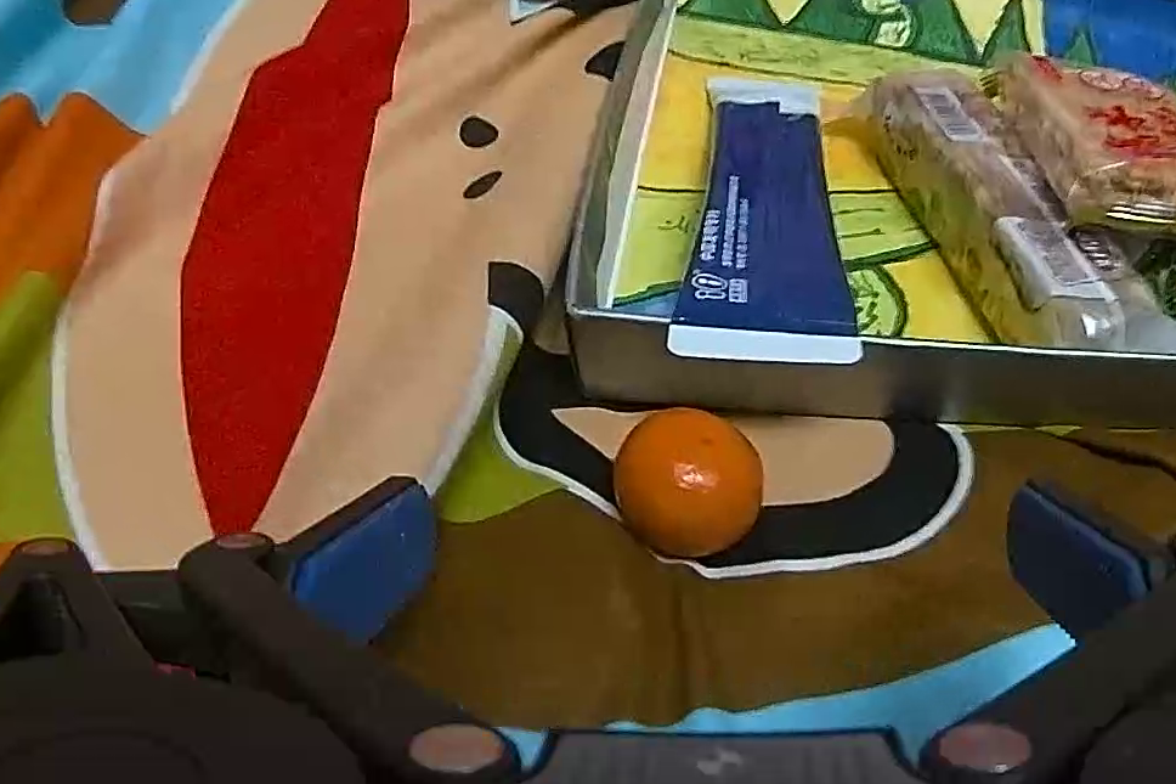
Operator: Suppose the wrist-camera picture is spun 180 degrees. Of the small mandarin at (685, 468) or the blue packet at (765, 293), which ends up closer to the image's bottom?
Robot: the blue packet
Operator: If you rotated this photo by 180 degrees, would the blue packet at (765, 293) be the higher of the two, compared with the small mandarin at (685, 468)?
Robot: no
